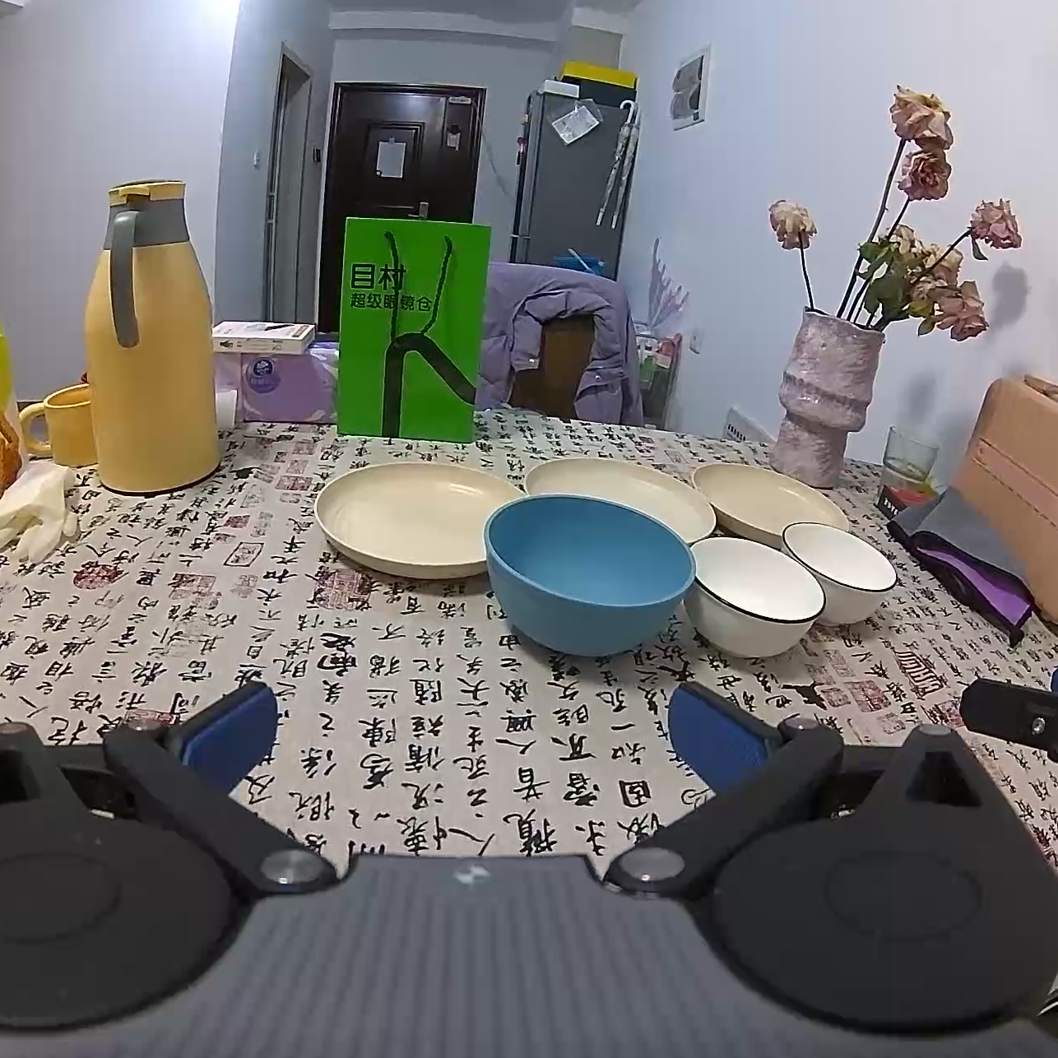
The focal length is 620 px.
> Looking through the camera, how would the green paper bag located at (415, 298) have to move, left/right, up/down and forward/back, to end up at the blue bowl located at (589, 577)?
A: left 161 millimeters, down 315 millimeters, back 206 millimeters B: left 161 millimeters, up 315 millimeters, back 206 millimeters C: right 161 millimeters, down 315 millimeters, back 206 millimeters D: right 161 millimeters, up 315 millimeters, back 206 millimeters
C
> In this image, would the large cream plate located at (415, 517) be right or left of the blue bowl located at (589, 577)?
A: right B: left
B
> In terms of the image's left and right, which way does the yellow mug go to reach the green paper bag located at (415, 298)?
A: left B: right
B
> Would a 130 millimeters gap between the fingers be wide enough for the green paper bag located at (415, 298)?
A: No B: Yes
A
